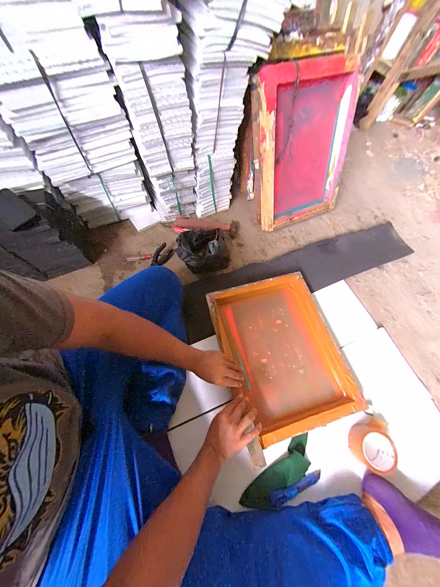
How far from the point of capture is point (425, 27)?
0.76 m

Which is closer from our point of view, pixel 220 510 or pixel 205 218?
pixel 220 510

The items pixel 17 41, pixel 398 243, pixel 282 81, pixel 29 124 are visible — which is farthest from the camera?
pixel 398 243

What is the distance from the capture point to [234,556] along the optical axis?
38.9cm

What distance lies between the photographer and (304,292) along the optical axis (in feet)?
2.21

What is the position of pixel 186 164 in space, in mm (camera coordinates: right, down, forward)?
(-115, -438, 643)

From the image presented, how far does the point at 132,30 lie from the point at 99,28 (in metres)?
0.06

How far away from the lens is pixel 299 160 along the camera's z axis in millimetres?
710

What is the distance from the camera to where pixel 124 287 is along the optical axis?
56.2 cm

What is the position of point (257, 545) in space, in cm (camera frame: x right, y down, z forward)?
(8.0, 53.5, 40.2)

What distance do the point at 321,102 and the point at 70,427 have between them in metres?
1.07

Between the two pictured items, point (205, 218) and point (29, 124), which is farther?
point (205, 218)

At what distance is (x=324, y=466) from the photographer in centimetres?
50.9

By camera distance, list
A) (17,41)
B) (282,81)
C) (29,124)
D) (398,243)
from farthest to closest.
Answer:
(398,243) → (282,81) → (29,124) → (17,41)

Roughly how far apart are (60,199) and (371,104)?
1.54m

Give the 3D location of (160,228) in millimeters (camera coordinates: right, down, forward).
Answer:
(-252, -278, 806)

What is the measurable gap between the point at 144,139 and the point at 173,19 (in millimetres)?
230

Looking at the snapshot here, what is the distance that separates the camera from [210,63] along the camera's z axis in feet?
1.53

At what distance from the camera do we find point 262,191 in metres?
0.72

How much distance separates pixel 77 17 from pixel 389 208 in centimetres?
119.4

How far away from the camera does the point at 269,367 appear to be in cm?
60.4

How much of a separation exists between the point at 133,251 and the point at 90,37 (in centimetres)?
53.4

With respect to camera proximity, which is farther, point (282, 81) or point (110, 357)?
point (282, 81)
